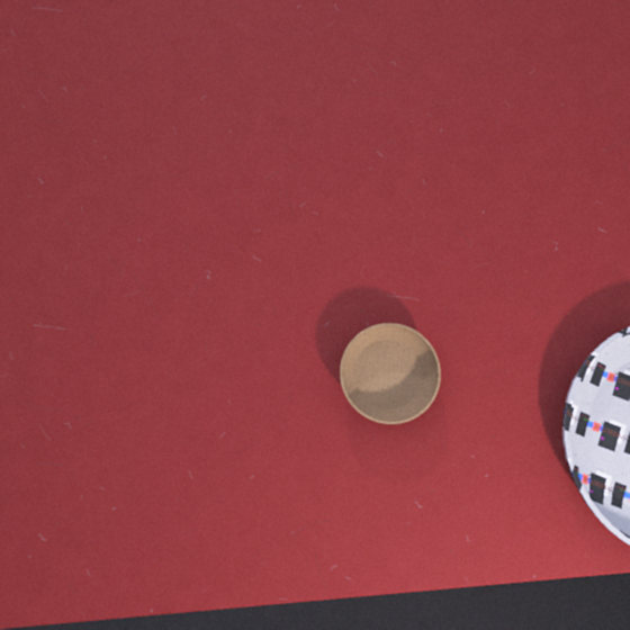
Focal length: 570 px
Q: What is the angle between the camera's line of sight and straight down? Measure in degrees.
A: 10
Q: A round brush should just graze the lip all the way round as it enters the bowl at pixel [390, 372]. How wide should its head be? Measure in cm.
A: 9
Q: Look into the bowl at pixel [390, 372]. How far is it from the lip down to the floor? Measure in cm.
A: 2
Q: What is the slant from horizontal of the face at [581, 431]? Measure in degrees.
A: 22
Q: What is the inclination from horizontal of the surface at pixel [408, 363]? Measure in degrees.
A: 0
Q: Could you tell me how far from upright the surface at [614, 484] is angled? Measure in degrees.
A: 89
